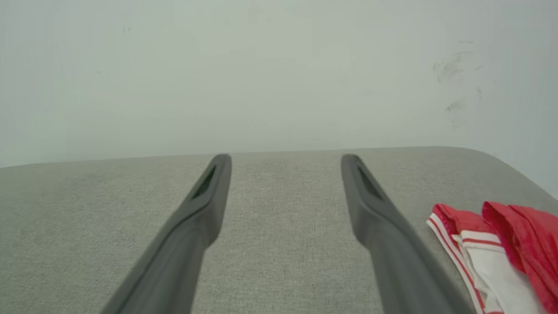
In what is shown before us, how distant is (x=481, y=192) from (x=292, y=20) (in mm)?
477

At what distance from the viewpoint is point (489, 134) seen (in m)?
0.656

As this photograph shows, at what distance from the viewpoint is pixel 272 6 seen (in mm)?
582

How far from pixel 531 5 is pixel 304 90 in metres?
0.499

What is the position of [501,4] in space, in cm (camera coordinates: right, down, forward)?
(45.7, -31.2, 53.8)

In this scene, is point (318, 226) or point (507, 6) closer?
point (318, 226)

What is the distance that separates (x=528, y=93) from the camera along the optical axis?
1.990ft

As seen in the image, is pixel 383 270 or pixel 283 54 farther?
pixel 283 54

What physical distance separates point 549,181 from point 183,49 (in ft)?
3.226

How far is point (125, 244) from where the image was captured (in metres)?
0.316

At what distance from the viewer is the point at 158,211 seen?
14.47 inches

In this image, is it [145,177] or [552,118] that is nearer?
[145,177]

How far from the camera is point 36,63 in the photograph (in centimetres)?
69.3

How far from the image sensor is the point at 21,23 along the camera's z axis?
652 mm

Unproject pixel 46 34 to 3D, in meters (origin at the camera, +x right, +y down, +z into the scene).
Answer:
(-0.570, -0.300, 0.658)

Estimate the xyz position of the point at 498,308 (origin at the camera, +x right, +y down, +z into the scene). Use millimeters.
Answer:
(170, 118, 211)

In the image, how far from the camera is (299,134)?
70.3cm

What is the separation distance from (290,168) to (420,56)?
0.406m

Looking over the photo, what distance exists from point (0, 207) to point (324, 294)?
0.500 meters

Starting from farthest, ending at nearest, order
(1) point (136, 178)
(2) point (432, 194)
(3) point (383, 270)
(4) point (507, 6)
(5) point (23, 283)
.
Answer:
(4) point (507, 6), (1) point (136, 178), (2) point (432, 194), (5) point (23, 283), (3) point (383, 270)

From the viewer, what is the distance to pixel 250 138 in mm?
718

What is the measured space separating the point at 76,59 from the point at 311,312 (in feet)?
2.575

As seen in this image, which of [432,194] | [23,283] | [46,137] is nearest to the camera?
[23,283]
